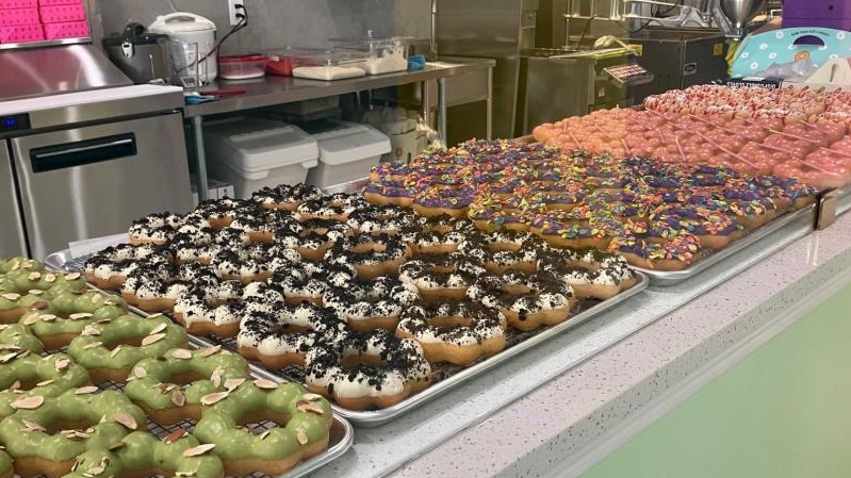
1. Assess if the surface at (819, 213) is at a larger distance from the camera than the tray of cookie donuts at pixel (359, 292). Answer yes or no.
yes
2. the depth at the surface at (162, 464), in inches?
46.3
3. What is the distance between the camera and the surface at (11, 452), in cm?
118.5
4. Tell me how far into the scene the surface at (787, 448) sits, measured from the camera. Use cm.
159.1
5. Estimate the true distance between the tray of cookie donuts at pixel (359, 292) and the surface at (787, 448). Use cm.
65.1
